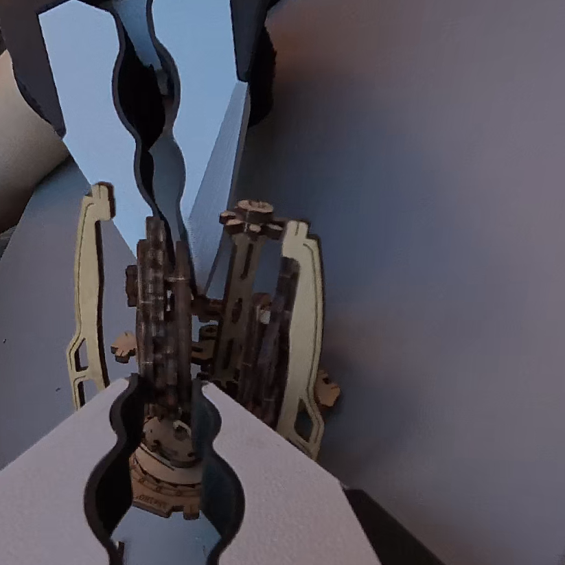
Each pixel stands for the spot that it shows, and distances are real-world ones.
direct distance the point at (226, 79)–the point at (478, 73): 8.6 cm
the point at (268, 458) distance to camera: 9.9 cm
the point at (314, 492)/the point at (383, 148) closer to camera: The point at (314, 492)
